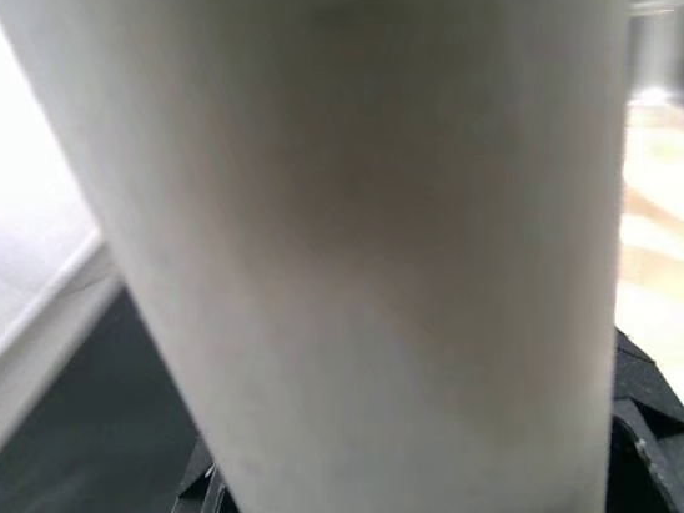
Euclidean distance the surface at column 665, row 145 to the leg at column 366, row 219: 387 mm.
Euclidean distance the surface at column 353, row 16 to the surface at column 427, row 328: 30 mm.
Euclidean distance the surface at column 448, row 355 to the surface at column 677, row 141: 386 mm.
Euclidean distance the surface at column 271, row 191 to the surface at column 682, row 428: 60 mm.
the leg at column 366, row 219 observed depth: 48 mm.
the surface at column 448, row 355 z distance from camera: 54 mm.
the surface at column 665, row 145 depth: 352 mm.
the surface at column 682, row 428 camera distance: 64 mm.
